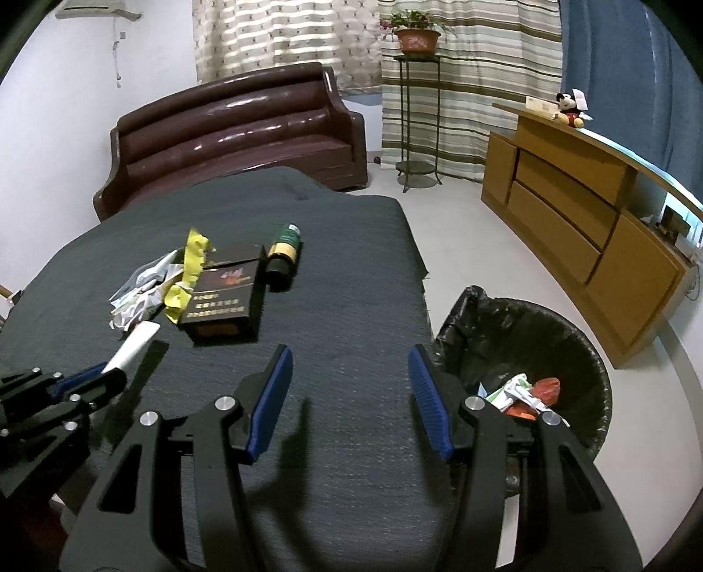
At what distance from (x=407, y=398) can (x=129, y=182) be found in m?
2.247

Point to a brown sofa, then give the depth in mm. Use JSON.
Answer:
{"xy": [237, 132], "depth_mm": 1595}

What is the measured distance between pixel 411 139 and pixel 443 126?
261mm

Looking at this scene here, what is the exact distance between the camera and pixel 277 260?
206mm

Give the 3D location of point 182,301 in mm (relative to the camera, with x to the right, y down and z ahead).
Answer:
(-135, 13, 186)

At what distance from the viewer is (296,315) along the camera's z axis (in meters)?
0.186

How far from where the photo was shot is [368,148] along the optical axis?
6.818 feet

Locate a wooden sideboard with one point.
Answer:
[580, 211]

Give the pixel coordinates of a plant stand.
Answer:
(413, 110)

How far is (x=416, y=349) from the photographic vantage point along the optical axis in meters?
0.111

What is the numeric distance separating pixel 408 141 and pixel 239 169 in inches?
43.62

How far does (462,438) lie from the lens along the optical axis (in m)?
0.063

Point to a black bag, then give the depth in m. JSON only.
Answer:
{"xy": [527, 343], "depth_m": 0.304}

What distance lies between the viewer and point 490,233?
128.4 cm

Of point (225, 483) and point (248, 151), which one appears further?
point (248, 151)

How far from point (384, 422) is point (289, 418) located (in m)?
0.050

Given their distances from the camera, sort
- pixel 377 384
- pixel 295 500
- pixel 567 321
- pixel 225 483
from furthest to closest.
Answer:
pixel 567 321 > pixel 377 384 > pixel 295 500 > pixel 225 483

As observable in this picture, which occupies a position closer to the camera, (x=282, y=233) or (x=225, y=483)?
(x=225, y=483)

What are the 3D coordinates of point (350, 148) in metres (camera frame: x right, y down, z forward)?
(-0.007, -0.852, 1.540)

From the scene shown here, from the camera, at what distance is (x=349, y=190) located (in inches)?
69.08

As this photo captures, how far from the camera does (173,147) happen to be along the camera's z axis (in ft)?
4.882
